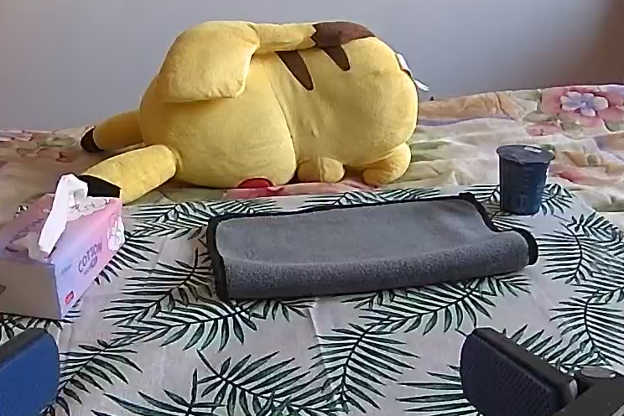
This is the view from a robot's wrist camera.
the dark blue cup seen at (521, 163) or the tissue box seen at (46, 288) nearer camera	tissue box
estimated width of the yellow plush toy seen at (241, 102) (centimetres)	20.9
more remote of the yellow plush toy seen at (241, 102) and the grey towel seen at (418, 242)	yellow plush toy
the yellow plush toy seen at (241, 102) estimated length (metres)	0.440
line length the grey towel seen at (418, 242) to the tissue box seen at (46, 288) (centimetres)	33.5
